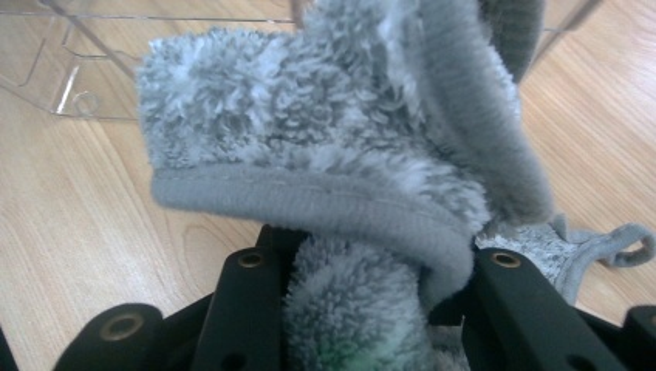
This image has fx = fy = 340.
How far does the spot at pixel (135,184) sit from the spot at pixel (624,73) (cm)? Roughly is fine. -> About 28 cm
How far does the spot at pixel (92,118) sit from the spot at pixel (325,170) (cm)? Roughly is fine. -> About 19 cm
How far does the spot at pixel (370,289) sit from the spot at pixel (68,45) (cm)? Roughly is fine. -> About 25 cm
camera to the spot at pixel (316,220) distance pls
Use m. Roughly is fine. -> About 0.06 m
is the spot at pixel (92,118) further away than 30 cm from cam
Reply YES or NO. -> NO
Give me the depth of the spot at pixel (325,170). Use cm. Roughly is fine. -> About 6 cm
